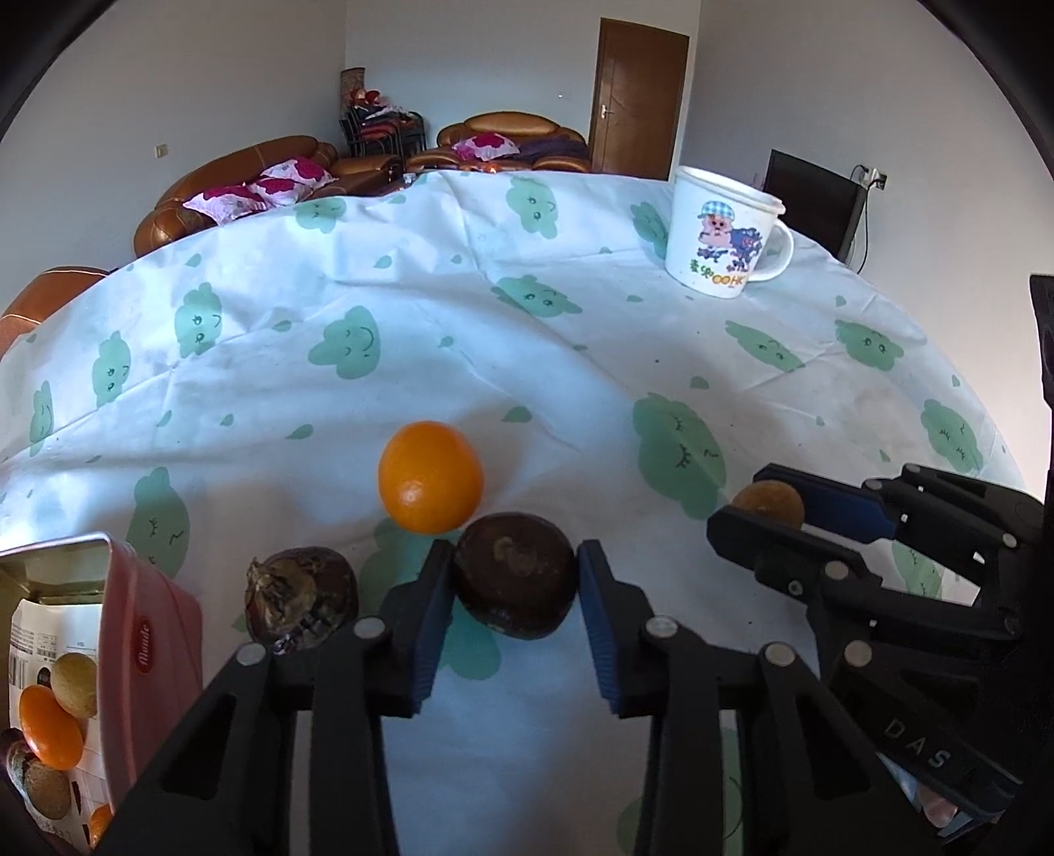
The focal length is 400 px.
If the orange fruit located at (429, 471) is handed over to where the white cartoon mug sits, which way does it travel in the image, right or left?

right

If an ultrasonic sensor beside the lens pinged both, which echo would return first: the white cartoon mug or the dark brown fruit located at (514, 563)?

the dark brown fruit

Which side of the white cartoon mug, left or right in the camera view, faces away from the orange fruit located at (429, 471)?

right

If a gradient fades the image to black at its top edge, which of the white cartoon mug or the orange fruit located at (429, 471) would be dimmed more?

the white cartoon mug

